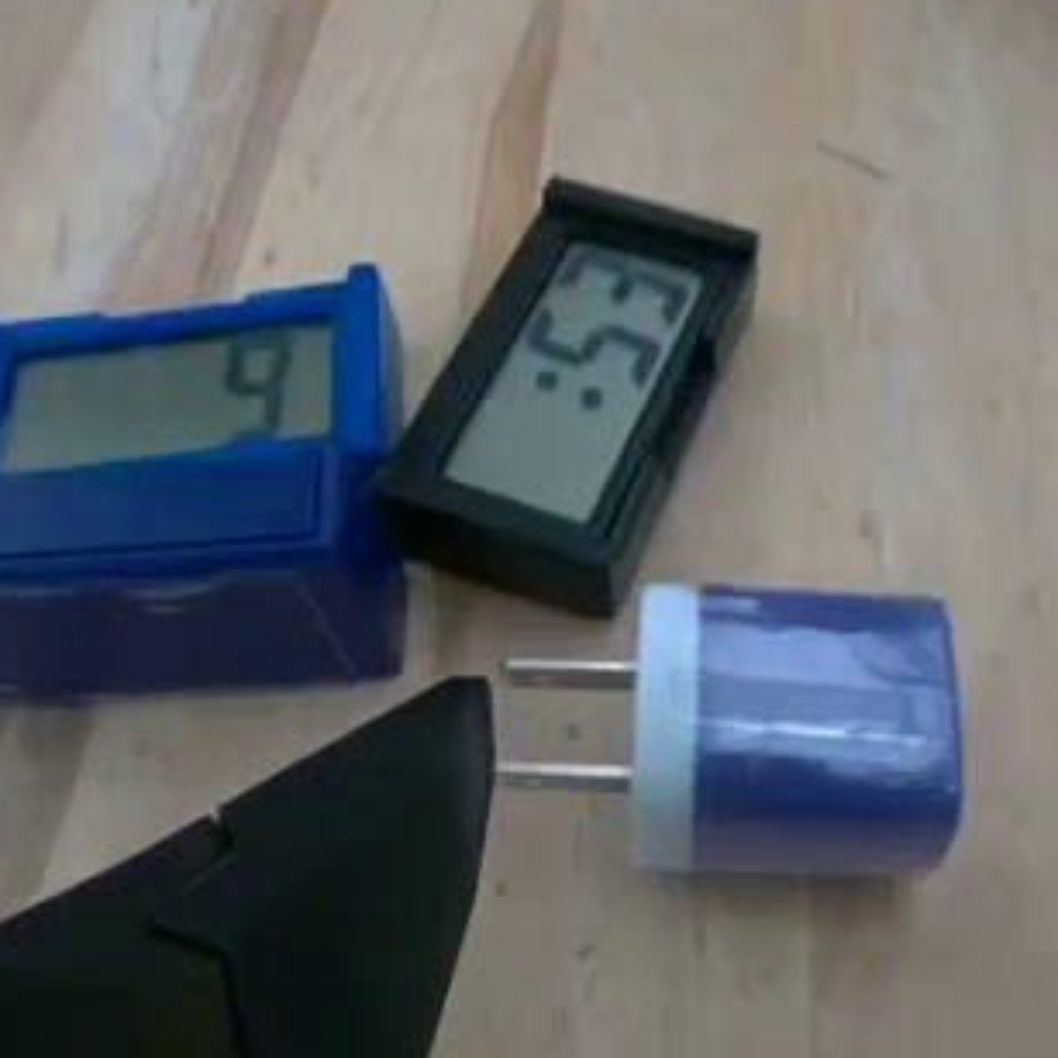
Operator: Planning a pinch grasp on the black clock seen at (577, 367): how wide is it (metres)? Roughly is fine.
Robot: around 0.03 metres
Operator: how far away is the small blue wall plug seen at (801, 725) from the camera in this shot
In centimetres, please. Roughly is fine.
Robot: around 12 centimetres
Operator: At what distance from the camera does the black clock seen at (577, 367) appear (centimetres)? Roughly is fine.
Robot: around 16 centimetres
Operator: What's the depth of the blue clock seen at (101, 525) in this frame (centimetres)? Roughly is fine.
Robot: around 12 centimetres
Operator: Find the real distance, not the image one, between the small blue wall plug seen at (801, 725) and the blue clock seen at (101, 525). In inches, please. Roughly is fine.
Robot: around 3 inches
